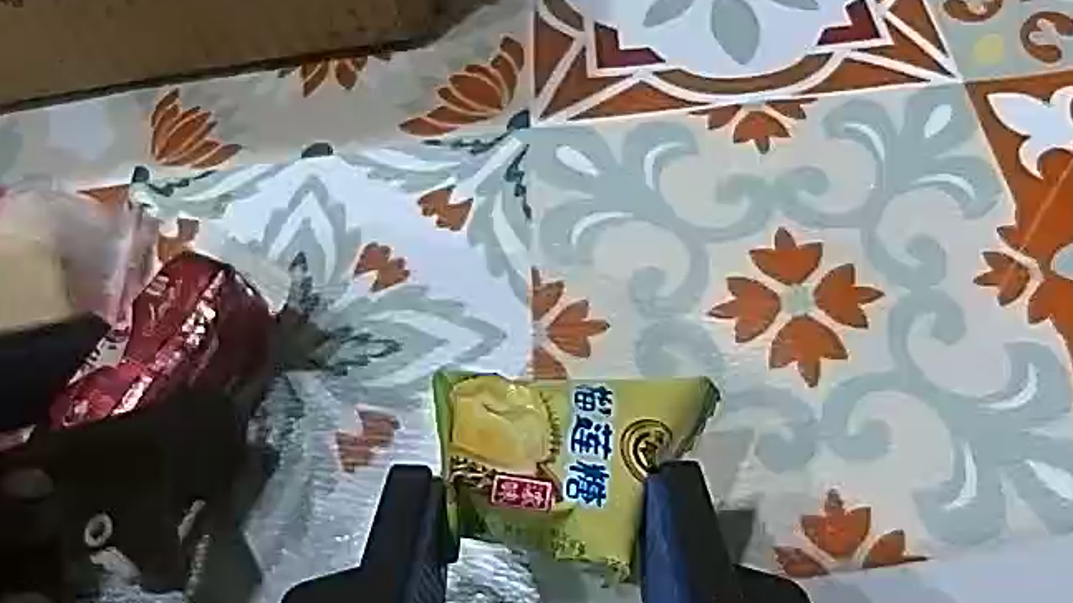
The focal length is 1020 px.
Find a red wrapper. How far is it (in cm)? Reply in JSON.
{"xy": [199, 322], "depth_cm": 16.6}
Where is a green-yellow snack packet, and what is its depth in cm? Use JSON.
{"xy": [548, 464], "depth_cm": 11.4}
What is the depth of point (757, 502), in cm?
15.1
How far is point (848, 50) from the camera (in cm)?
21.0
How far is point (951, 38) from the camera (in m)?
0.21
